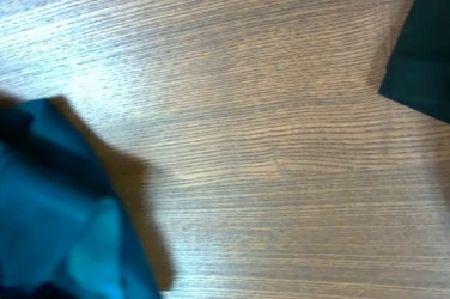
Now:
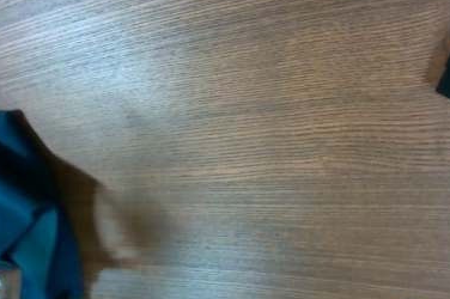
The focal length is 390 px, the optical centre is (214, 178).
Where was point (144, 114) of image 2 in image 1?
[99, 122]
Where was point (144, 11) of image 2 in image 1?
[94, 19]
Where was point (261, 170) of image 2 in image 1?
[218, 175]
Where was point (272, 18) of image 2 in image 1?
[221, 25]
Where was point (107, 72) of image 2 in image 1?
[59, 81]
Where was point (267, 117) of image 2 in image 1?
[221, 122]
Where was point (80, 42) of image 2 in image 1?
[31, 51]
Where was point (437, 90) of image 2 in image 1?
[380, 92]
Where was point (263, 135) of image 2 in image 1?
[219, 140]
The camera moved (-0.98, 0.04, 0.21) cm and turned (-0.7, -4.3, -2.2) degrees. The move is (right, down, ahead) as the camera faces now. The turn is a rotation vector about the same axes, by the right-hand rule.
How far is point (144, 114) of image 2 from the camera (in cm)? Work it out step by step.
Same point in image 1: (99, 122)
Lens distortion: small
Without the rotation = (99, 122) rotated by (0.7, 4.3, 2.2) degrees = (132, 114)
Shift in x = 132 - 144 = -12 px
Pixels from centre = 132 - 214 = -82 px
Depth = (focal length × move right - pixels from centre × move ahead) / shift = (390 × (-0.98) - (-82) × 0.21) / (-12) = (-382.2 - (-17.22)) / (-12) = -364.98 / (-12) = 30.4 cm
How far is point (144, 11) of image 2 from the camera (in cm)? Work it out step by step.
Same point in image 1: (94, 19)
Lens distortion: small
Without the rotation = (94, 19) rotated by (0.7, 4.3, 2.2) degrees = (131, 13)
Shift in x = 131 - 144 = -13 px
Pixels from centre = 131 - 214 = -83 px
Depth = (focal length × move right - pixels from centre × move ahead) / shift = (390 × (-0.98) - (-83) × 0.21) / (-13) = (-382.2 - (-17.43)) / (-13) = -364.77 / (-13) = 28.1 cm
